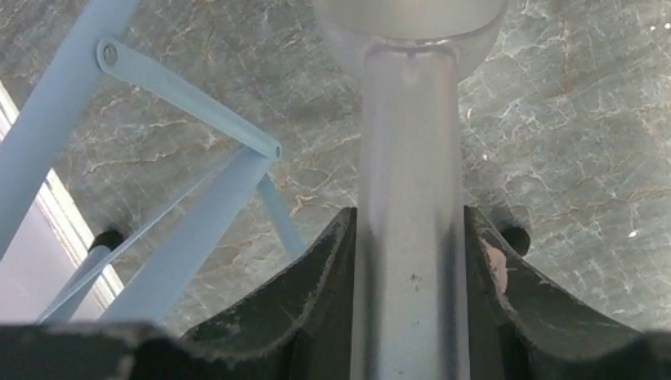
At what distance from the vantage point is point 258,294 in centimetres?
9.3

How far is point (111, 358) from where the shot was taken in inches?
1.45

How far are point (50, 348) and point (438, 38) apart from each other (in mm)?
112

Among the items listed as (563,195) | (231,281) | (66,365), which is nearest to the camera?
(66,365)

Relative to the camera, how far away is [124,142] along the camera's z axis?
1.253 ft

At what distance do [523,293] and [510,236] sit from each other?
26.4cm

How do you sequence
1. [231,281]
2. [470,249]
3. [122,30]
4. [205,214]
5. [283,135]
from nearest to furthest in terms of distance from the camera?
[470,249]
[122,30]
[205,214]
[283,135]
[231,281]

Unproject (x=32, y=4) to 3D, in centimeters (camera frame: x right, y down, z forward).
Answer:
(-17.4, -10.9, 34.3)

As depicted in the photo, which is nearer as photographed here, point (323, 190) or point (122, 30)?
point (122, 30)

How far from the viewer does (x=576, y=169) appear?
0.312m

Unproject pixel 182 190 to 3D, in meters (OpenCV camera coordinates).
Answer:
(-0.100, -0.001, 0.392)

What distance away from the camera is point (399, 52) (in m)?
0.131

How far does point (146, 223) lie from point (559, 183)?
0.280 metres

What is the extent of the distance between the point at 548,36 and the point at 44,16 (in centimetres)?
28.9

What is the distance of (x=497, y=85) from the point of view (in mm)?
297

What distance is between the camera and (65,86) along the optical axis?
175 millimetres

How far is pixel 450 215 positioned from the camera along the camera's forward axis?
123 mm

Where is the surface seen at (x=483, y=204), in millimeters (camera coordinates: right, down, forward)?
(93, 9, 341)

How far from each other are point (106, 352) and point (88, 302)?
18.88 inches

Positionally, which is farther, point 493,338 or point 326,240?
point 326,240

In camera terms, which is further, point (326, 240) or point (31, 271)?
point (31, 271)

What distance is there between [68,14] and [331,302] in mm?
319

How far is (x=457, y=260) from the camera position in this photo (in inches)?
4.75
